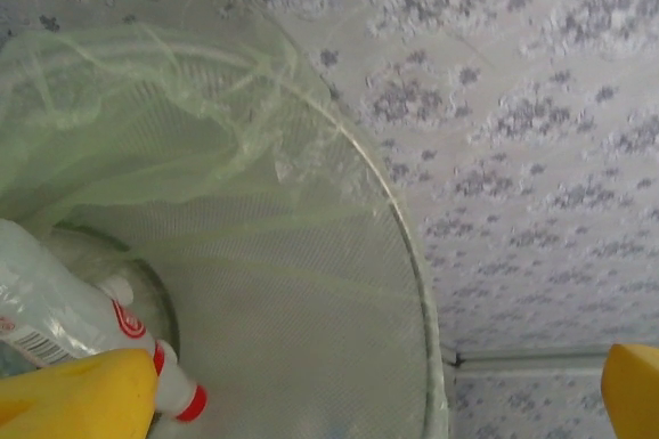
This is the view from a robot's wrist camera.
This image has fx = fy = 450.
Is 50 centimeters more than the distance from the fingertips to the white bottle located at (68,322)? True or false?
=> true
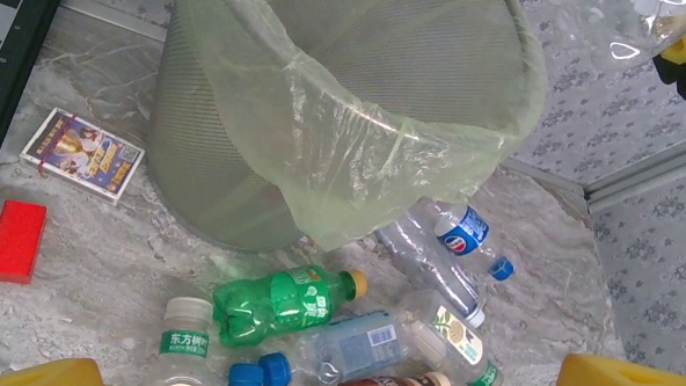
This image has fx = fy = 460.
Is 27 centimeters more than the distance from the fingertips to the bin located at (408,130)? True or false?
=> true
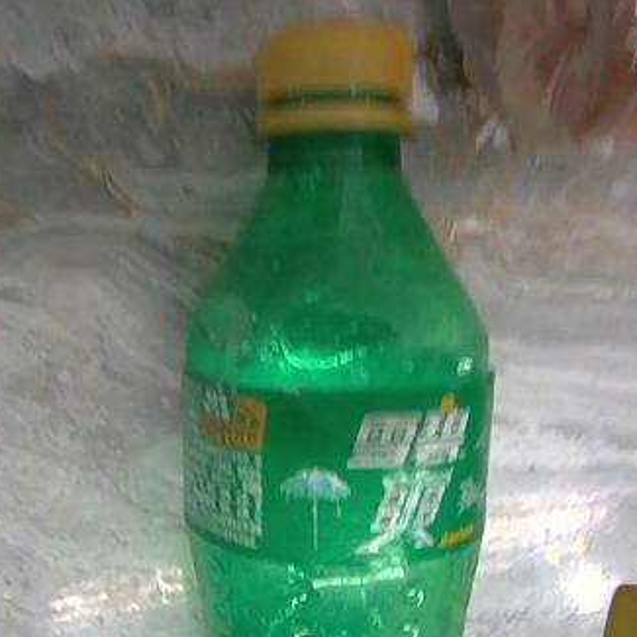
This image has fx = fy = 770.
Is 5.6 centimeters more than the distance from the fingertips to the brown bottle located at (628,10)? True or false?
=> false
